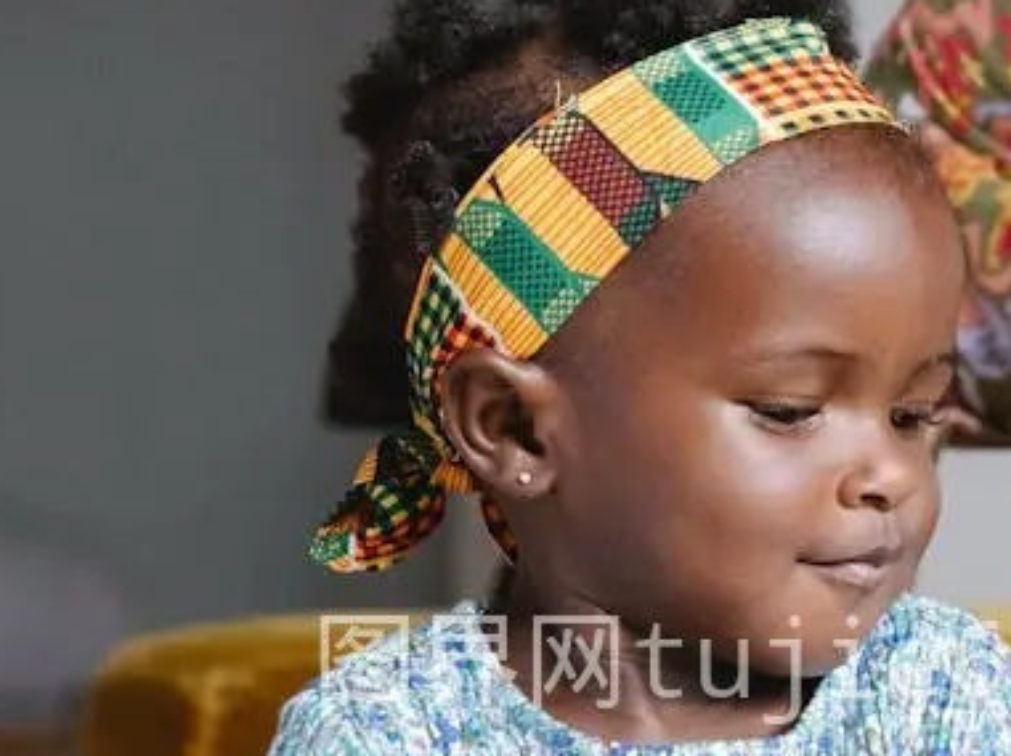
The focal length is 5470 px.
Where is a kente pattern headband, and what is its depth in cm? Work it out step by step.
Pixel: (577, 240)
Opposite edges: (314, 555), (784, 25)
Size in the image = sqrt((784 - 314)**2 + (555 - 25)**2) = 708 px
Actual size ~ 17.3 cm
Distance from the camera = focal length * actual size / size in the image = 5470 * 17.3 / 708 = 133.7 cm
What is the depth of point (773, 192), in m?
1.32
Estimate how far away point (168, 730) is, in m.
1.84
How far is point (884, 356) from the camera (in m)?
1.32
